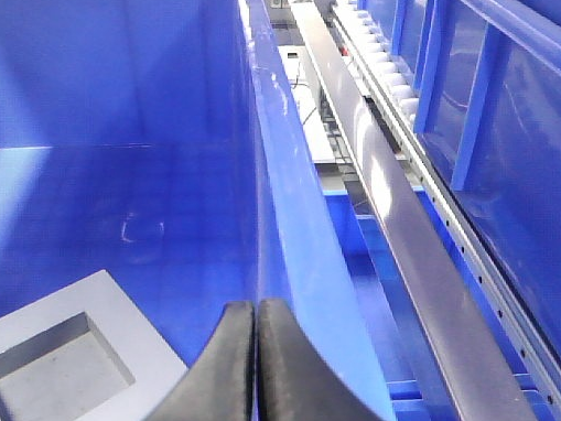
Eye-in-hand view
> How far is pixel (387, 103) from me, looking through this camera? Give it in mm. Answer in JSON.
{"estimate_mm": 674}
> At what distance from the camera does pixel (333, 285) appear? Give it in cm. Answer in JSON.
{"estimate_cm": 15.5}
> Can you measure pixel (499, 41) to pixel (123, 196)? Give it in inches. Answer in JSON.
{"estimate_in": 12.4}
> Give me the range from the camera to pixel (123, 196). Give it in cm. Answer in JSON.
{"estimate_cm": 46.6}
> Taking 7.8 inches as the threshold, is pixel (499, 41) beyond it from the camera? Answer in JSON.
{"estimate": true}
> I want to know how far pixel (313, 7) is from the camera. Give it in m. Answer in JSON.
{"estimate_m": 0.886}
